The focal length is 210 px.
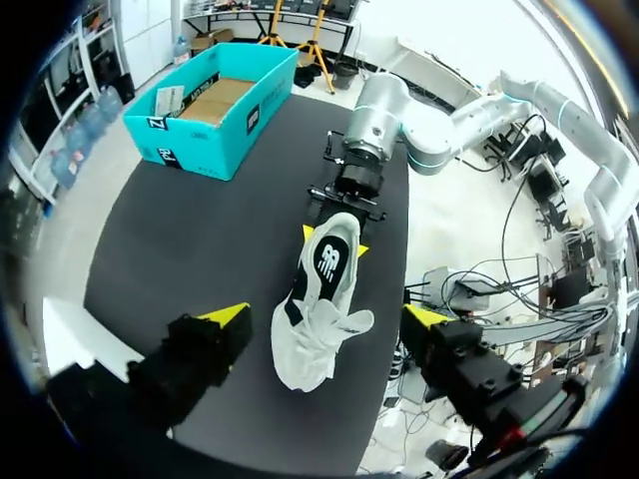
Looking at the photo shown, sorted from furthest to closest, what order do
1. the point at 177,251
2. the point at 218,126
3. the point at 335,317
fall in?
the point at 177,251 > the point at 218,126 > the point at 335,317

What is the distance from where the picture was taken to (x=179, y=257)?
1.072 ft

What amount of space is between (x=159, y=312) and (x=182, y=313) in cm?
5.3

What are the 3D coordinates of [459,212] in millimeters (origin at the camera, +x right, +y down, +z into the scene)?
(1264, -218, 1652)

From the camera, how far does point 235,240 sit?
1.199 feet

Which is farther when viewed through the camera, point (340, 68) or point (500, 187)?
point (500, 187)

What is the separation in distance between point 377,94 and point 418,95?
307.7cm

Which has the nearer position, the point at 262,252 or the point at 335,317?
the point at 335,317

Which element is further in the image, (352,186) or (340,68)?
(340,68)

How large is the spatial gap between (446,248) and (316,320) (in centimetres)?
154.4

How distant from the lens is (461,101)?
2186 millimetres

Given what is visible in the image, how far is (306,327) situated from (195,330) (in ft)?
0.735

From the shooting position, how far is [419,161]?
15.47 inches

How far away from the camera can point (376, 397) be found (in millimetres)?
310

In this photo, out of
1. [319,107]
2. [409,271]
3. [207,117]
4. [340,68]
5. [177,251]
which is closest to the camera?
[177,251]

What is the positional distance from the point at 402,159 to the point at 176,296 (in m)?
0.652

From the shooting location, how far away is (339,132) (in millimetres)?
536

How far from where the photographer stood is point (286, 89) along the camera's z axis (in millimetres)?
497

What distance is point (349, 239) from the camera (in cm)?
34.1

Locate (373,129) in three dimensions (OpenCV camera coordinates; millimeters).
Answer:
(88, -185, 327)

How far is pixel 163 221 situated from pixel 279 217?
25.1 cm

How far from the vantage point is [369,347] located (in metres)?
0.347

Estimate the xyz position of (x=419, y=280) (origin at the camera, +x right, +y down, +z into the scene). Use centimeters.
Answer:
(64.3, 30.2, 127.9)
